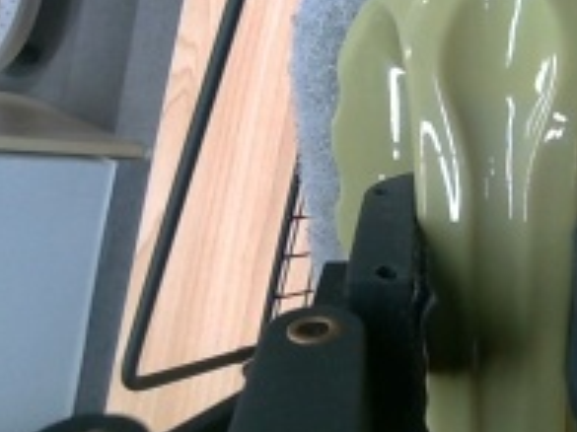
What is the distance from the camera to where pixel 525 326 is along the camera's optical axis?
0.268ft

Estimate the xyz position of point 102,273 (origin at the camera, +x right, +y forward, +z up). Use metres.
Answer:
(-0.381, 1.472, -0.120)

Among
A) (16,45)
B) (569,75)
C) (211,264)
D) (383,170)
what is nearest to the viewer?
(569,75)

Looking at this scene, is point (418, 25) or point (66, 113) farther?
point (66, 113)

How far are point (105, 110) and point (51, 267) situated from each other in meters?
0.414

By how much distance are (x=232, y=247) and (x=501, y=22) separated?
0.878 ft

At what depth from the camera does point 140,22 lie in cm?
152.7

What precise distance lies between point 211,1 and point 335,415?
0.320 m

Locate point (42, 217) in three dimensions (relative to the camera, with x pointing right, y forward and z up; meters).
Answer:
(-0.461, 1.362, -0.001)

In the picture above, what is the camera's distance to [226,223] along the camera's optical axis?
1.119ft

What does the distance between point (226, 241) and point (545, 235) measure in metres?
0.269

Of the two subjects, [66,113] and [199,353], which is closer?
[199,353]

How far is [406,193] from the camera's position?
93mm

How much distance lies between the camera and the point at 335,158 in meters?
0.111

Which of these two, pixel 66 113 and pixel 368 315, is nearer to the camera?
pixel 368 315

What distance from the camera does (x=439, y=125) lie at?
0.267 feet

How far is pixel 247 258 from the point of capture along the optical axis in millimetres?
330

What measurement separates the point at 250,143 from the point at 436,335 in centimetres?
24.9

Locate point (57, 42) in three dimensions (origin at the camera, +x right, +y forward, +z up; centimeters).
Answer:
(-57.5, 178.0, 44.7)

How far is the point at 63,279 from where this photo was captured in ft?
4.686

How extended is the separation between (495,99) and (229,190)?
0.872ft

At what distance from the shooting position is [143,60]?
1516 mm

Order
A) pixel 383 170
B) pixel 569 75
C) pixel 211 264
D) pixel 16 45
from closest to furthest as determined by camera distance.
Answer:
pixel 569 75
pixel 383 170
pixel 211 264
pixel 16 45
